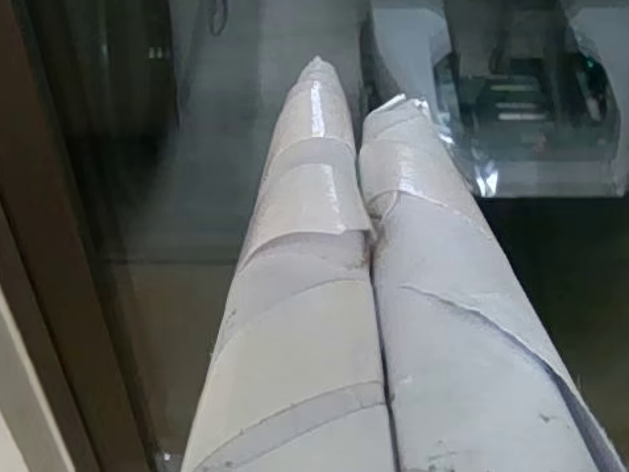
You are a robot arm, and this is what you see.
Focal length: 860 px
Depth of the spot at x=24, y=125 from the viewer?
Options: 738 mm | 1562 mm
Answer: 738 mm
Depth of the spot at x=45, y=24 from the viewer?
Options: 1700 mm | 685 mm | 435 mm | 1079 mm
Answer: 685 mm
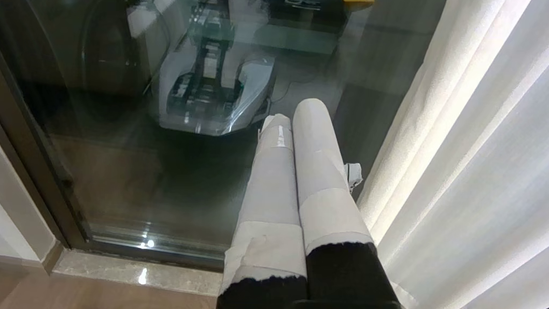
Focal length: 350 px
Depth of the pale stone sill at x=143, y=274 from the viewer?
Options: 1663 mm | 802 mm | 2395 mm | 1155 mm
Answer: 1155 mm
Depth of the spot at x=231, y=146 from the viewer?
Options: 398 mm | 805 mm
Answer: 805 mm
